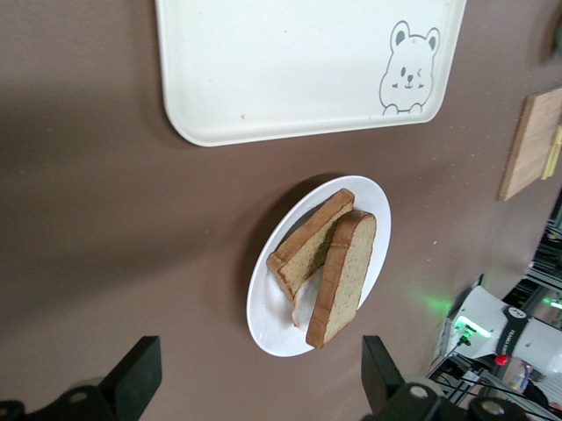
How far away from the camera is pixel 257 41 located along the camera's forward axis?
267 millimetres

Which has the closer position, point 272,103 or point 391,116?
point 272,103

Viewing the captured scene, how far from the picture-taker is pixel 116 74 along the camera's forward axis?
8.51 inches

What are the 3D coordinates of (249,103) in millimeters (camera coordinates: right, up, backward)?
(-28, 93, -282)

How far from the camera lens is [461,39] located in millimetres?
444

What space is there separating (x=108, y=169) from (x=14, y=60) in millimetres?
76

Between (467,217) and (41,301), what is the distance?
2.303ft

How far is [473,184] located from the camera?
64.1 cm

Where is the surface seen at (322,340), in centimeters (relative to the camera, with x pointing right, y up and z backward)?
(3.9, -12.7, -34.1)

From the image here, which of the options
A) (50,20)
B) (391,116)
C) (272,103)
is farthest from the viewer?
(391,116)

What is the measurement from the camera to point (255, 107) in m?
0.287

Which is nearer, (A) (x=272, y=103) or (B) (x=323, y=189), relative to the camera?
(A) (x=272, y=103)

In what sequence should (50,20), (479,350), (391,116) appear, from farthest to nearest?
(479,350)
(391,116)
(50,20)

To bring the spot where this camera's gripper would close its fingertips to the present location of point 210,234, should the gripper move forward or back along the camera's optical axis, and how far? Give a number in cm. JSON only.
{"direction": "forward", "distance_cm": 14.0}

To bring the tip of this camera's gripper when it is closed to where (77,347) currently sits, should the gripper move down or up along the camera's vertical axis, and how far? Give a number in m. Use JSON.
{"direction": "down", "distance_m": 0.042}

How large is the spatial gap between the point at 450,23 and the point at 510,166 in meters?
0.430

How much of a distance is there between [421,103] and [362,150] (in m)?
0.113

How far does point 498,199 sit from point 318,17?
66.8 cm

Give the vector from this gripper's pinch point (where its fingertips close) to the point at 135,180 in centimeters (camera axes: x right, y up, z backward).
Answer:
(-9.8, 8.7, -8.3)

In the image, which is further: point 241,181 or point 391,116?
point 391,116

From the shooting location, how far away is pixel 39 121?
0.200 meters

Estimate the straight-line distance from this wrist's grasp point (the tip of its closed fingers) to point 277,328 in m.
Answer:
0.222

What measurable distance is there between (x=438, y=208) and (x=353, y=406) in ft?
1.351

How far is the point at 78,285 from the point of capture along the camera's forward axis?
247 millimetres

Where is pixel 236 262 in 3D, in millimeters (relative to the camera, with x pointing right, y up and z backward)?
(-46, -47, -335)

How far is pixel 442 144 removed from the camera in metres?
0.510

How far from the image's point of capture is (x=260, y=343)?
350 mm
